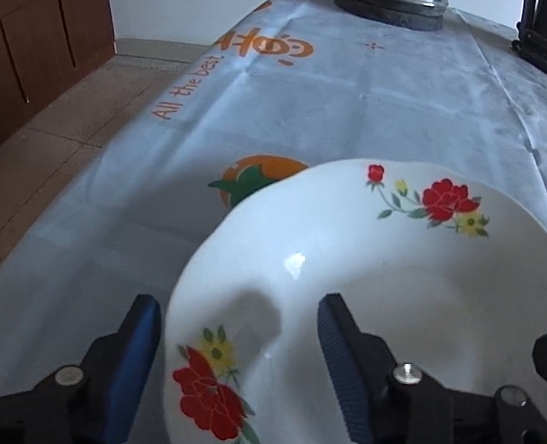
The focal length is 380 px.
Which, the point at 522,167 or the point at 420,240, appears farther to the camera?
the point at 522,167

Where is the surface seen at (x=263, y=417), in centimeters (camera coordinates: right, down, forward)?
(-0.2, 6.2, 10.6)

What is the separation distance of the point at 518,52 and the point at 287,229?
504mm

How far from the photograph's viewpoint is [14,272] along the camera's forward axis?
14.3 cm

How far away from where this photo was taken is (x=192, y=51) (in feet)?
6.439

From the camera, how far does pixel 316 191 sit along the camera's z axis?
15.4 centimetres

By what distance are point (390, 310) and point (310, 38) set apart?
0.296 m

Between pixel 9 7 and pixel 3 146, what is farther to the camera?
pixel 3 146

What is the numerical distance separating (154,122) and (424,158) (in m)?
0.173

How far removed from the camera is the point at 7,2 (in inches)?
45.31

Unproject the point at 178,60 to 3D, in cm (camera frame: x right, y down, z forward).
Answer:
(-55.3, -95.9, 202.8)

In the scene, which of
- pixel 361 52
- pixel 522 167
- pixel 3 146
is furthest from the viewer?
pixel 3 146

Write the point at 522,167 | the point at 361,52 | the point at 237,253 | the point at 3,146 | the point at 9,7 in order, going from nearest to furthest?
the point at 237,253, the point at 522,167, the point at 361,52, the point at 9,7, the point at 3,146

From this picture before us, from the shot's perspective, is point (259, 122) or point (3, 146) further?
point (3, 146)

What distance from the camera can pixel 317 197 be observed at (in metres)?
0.154

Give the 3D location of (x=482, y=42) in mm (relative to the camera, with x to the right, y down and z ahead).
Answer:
(296, -242, 418)

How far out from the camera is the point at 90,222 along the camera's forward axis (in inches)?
6.59

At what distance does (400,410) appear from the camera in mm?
69

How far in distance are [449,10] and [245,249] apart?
24.50 inches

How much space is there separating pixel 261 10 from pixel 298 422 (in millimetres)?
434

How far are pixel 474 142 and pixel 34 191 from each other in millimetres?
1497

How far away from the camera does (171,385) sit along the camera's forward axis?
0.094 meters

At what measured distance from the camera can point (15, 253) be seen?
0.494ft
